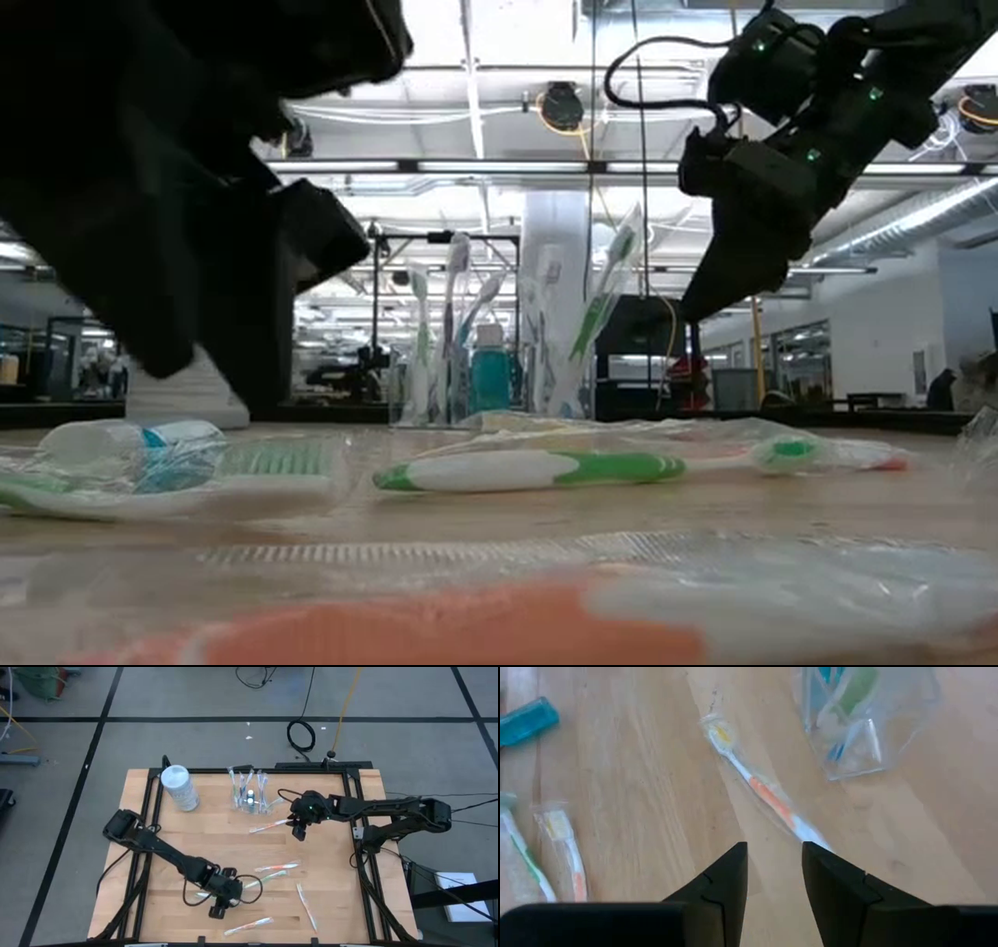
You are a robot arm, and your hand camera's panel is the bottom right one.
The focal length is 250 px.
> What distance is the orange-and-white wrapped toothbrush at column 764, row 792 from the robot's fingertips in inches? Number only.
4.5
